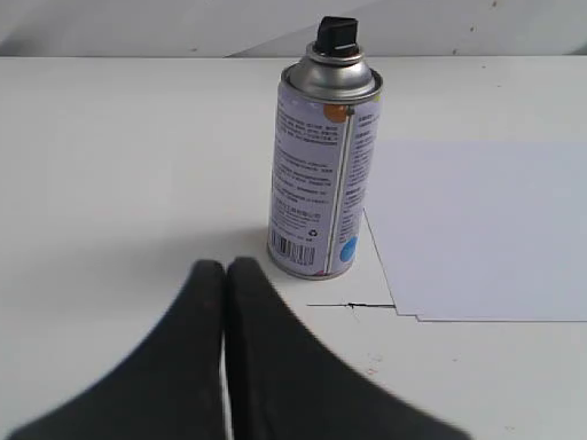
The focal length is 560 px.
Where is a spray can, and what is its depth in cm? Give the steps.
Pixel: (323, 170)
Opposite edges: (306, 278), (338, 17)
Apparent size = √((338 - 306)² + (278 - 17)²) = 263 px
True size ≈ 16.5 cm
Depth = focal length × true size / apparent size = 560 × 16.5 / 263 = 35.1 cm
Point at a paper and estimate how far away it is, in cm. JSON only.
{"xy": [487, 228], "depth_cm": 41.6}
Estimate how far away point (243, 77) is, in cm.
63.8
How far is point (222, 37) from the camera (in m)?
0.672
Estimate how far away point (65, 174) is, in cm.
47.2
